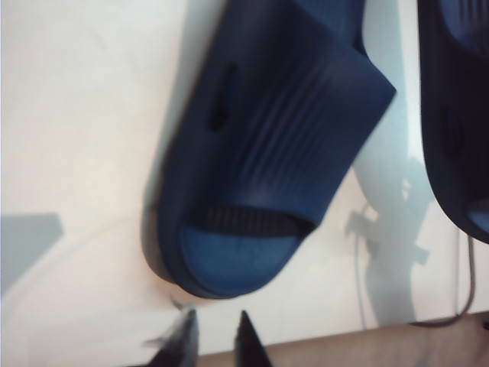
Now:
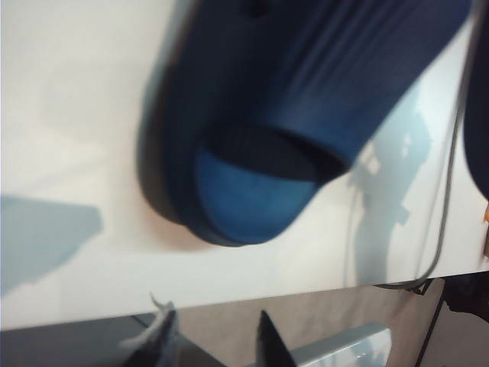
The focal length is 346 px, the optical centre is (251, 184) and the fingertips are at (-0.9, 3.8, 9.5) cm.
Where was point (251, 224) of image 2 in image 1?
[237, 278]
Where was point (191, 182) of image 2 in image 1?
[177, 251]
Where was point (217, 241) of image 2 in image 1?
[206, 295]
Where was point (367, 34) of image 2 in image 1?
[293, 130]
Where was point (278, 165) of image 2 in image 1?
[259, 228]
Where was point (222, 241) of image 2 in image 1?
[210, 295]
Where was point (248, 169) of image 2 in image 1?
[231, 234]
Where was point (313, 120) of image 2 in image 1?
[266, 196]
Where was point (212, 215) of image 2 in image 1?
[197, 276]
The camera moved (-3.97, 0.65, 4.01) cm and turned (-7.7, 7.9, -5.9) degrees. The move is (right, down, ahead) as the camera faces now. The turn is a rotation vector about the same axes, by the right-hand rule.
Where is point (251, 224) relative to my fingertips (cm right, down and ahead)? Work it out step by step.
Same point in image 1: (237, 278)
Lens distortion: small
With the camera's turn undone = (237, 278) rotated by (7.7, -7.9, 5.9) degrees = (182, 226)
Disparity in x = 182 - 251 = -69 px
Pixels from centre = 182 - 251 = -69 px
Depth = (focal length * move right - pixels from centre * move ahead) / disparity = (346 * (-3.97) - (-69) * 4.01) / (-69) = (-1373.62 - (-276.69)) / (-69) = -1096.93 / (-69) = 15.9 cm
Right of the camera = (x - centre x) * depth / focal length = (251 - 251) * 15.9 / 346 = 0.0 cm
Down from the camera = (y - centre y) * depth / focal length = (224 - 184) * 15.9 / 346 = 1.8 cm
From the fingertips = (right, down, depth) - fingertips = (0.0, 1.8, 15.9) - (-0.9, 3.8, 9.5) = (0.9, -2.0, 6.4) cm
Between the fingers? no
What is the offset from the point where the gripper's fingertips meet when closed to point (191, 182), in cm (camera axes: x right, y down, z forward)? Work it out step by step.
Same point in image 1: (177, 251)
Lens distortion: small
With the camera's turn undone = (177, 251) rotated by (7.7, -7.9, 5.9) degrees = (123, 195)
Disparity in x = 123 - 191 = -68 px
Pixels from centre = 123 - 251 = -128 px
Depth = (focal length * move right - pixels from centre * move ahead) / disparity = (346 * (-3.97) - (-128) * 4.01) / (-68) = (-1373.62 - (-513.28)) / (-68) = -860.34 / (-68) = 12.7 cm
Right of the camera = (x - centre x) * depth / focal length = (191 - 251) * 12.7 / 346 = -2.2 cm
Down from the camera = (y - centre y) * depth / focal length = (182 - 184) * 12.7 / 346 = -0.1 cm
From the fingertips = (right, down, depth) - fingertips = (-2.2, -0.1, 12.7) - (-0.9, 3.8, 9.5) = (-1.3, -3.9, 3.2) cm
Between the fingers? no
